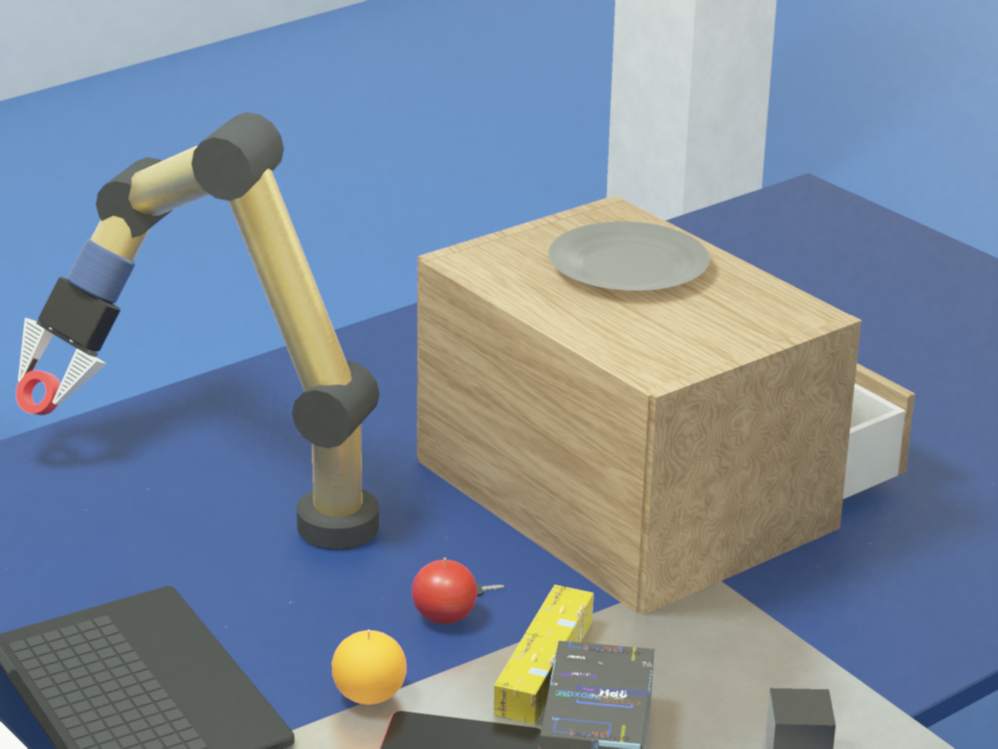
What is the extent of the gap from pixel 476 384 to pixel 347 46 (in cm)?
342.9

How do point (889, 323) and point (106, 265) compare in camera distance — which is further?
point (889, 323)

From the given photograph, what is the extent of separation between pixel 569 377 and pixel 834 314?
31.4cm

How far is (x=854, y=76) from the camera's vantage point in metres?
5.866

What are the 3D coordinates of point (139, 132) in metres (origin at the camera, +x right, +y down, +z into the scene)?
(-0.840, -0.564, 5.451)

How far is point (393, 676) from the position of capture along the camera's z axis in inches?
93.35

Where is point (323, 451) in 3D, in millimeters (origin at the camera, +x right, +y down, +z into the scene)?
(-196, 86, 2620)

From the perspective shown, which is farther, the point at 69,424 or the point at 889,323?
the point at 889,323

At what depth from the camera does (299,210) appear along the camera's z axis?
5080 mm

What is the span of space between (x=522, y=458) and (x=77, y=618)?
528mm

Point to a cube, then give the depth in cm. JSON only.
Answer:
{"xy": [800, 719], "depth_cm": 229.3}

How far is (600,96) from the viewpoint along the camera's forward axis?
571.3cm

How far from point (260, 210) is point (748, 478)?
0.608m

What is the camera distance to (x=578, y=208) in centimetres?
284.4

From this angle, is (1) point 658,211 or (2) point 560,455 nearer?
(2) point 560,455

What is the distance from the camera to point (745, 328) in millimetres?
2570

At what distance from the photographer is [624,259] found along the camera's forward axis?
2.711 metres

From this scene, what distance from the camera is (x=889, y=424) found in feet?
9.010
